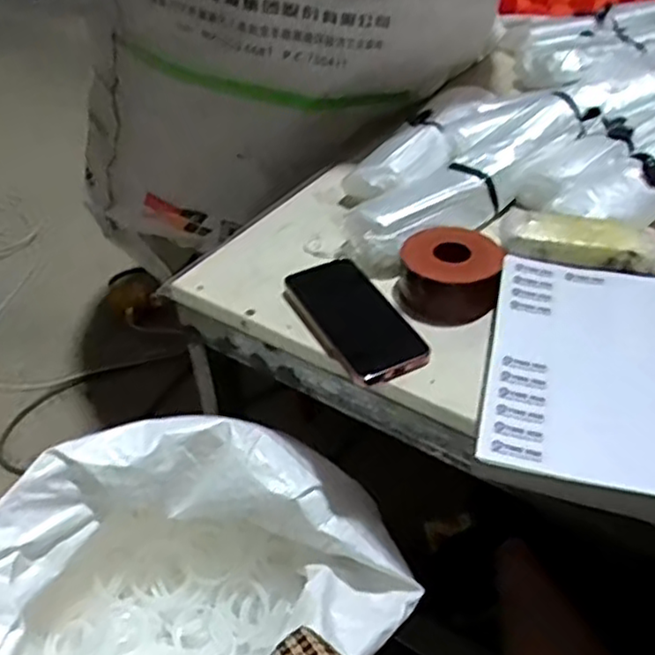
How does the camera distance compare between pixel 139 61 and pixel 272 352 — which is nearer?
pixel 272 352

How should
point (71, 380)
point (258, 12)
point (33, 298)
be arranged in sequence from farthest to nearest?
point (33, 298)
point (71, 380)
point (258, 12)

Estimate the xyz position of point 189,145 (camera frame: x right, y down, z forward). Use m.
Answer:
(-0.200, -0.264, 1.020)

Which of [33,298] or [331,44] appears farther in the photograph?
[33,298]

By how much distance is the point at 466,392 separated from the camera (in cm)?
59.7

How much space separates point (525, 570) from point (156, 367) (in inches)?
32.77

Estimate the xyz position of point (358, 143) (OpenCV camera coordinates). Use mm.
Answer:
(44, -260, 987)

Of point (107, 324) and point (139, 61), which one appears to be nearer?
point (139, 61)

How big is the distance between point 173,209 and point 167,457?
0.52 m

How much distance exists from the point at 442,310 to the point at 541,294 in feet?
0.31

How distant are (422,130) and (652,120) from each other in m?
0.29

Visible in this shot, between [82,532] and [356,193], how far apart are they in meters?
0.47

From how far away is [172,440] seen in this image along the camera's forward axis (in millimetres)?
686

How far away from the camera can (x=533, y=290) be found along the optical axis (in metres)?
0.65

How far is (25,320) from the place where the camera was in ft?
5.26

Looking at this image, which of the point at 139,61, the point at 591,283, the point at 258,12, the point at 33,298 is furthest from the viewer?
the point at 33,298

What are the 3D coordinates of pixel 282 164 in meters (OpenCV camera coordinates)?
(-0.065, -0.235, 1.013)

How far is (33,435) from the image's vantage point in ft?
4.54

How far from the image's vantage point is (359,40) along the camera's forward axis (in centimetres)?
91.1

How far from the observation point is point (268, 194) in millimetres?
1058

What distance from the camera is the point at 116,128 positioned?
3.546 feet

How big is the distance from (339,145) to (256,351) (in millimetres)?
390

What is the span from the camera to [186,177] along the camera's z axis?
1053mm
